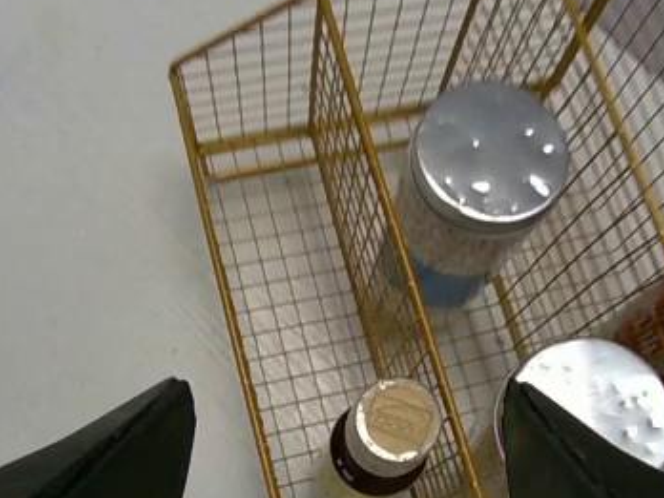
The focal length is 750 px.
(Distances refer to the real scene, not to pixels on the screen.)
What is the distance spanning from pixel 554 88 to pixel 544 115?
0.20 metres

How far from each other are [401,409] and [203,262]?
0.787 feet

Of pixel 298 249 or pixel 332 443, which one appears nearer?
pixel 332 443

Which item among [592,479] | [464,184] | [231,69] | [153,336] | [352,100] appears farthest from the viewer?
[231,69]

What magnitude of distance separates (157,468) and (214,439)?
11.43 inches

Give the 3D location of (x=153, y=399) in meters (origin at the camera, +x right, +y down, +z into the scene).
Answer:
(-0.031, 0.027, 0.132)

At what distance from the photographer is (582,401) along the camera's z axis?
0.23 meters

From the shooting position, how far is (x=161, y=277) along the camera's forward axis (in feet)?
1.45

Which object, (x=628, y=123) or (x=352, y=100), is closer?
(x=352, y=100)

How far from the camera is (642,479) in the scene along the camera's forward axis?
9.1 centimetres

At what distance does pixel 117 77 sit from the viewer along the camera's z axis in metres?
0.49

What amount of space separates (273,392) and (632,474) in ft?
1.10

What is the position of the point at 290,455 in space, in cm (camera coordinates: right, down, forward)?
(-2.2, 11.4, 40.5)

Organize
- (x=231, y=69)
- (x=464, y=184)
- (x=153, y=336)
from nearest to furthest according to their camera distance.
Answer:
(x=464, y=184) < (x=153, y=336) < (x=231, y=69)

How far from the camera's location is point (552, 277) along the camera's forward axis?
447 millimetres

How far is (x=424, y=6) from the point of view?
0.52 meters

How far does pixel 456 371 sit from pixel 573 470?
1.093ft

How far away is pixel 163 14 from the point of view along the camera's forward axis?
508mm

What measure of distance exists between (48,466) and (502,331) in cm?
36.4

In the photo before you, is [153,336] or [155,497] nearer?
[155,497]

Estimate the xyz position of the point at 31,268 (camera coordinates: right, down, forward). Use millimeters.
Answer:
(-172, 12, 441)

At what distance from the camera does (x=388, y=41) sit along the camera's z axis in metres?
0.51

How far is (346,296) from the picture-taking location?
1.444ft
